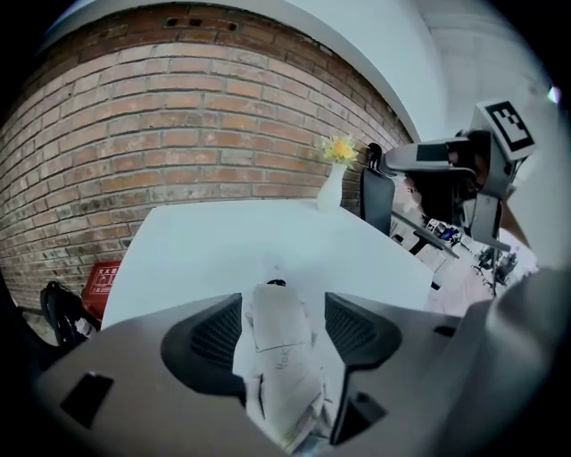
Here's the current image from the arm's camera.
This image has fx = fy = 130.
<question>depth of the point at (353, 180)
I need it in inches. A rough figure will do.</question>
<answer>The depth is 31 inches.</answer>
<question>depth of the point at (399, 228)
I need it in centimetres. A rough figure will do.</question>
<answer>92 centimetres from the camera.</answer>
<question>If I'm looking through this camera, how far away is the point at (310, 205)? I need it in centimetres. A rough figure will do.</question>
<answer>59 centimetres, roughly.</answer>
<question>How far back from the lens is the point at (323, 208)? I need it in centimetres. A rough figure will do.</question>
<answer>That's 55 centimetres.</answer>
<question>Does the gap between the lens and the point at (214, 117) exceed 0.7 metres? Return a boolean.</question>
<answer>False</answer>
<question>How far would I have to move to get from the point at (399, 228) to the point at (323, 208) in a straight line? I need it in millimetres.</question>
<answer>Estimated: 874 millimetres.</answer>
